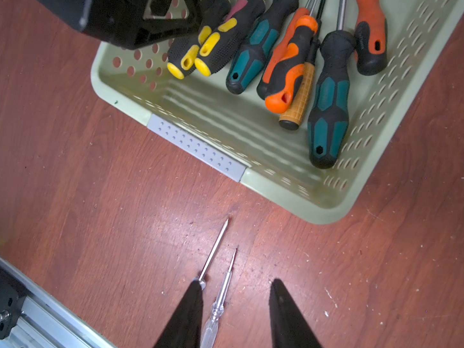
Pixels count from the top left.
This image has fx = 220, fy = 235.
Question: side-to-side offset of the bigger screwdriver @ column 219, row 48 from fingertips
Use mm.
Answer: 19 millimeters left

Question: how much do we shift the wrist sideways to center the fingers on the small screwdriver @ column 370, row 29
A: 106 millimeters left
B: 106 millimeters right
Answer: B

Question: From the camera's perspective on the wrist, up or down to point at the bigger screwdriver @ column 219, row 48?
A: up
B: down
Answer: A

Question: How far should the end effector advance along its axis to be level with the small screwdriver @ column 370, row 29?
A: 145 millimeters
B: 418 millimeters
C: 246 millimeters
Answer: A

